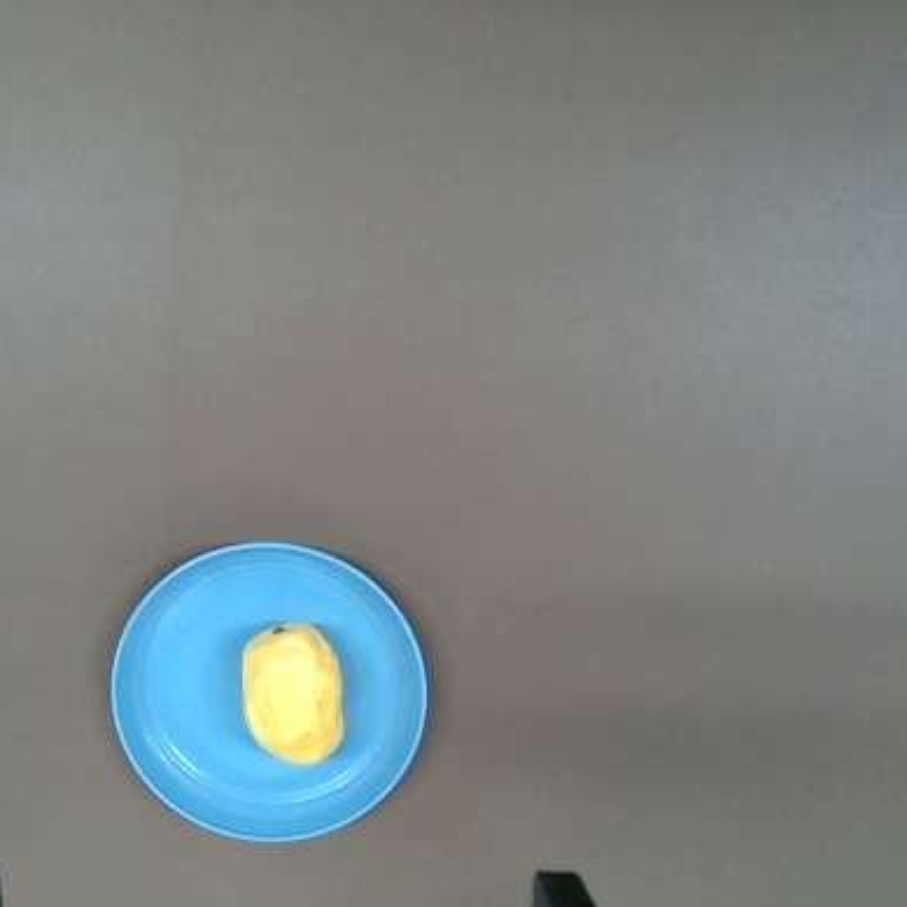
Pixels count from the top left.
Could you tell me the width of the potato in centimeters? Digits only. 5.9
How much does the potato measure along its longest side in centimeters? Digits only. 8.7
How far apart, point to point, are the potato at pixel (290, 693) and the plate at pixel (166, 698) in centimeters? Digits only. 9.5
